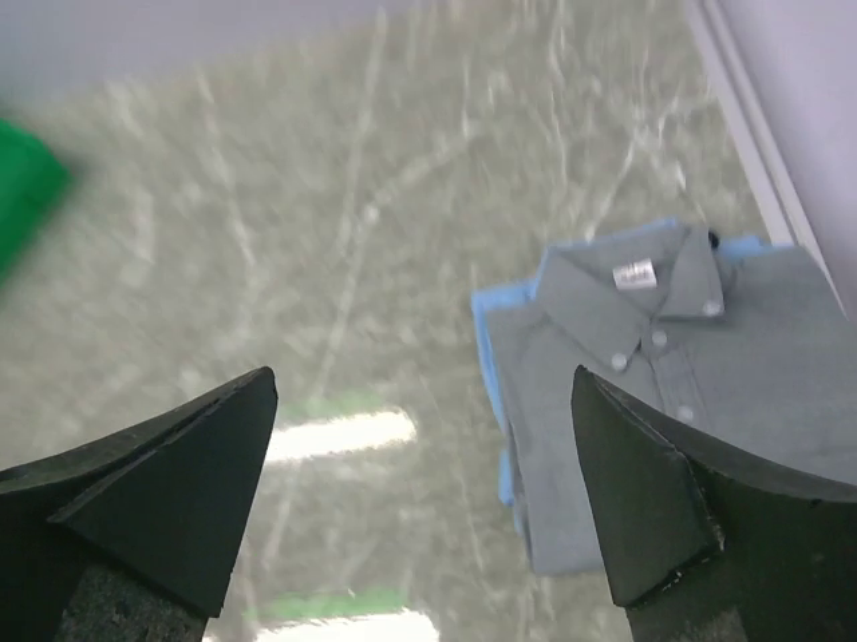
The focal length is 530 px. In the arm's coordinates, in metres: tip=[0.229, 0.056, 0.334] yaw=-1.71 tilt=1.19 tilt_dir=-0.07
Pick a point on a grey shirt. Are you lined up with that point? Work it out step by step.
Grey shirt: at (739, 348)
Where the gripper would land if lowered vertically: (503, 451)
Gap right in the picture: about 0.189 m
Gap up in the picture: about 0.073 m
Picture right, in the arm's axes = (cos(yaw), sin(yaw)) = (cos(-1.71), sin(-1.71)) = (-0.139, -0.990)
Picture up, in the arm's axes = (-sin(yaw), cos(yaw)) = (0.990, -0.139)
Move = gap right * picture right + gap up * picture up = 0.189 * (-0.139, -0.990) + 0.073 * (0.990, -0.139) = (0.046, -0.197) m
Goal = tip + move = (0.229, 0.056) + (0.046, -0.197) = (0.275, -0.141) m
Distance to move = sqrt(0.046^2 + (-0.197)^2) = 0.202 m
Lined up (within 0.02 m)? 0.202 >= 0.02, so no
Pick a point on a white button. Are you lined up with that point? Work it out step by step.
White button: at (713, 308)
Where the gripper would land if lowered vertically: (503, 451)
Gap right in the picture: about 0.163 m
Gap up in the picture: about 0.097 m
Picture right, in the arm's axes = (cos(yaw), sin(yaw)) = (cos(-1.71), sin(-1.71)) = (-0.139, -0.990)
Picture up, in the arm's axes = (-sin(yaw), cos(yaw)) = (0.990, -0.139)
Move = gap right * picture right + gap up * picture up = 0.163 * (-0.139, -0.990) + 0.097 * (0.990, -0.139) = (0.073, -0.175) m
Goal = tip + move = (0.229, 0.056) + (0.073, -0.175) = (0.302, -0.119) m
Distance to move = sqrt(0.073^2 + (-0.175)^2) = 0.190 m
Lined up (within 0.02 m)? 0.190 >= 0.02, so no
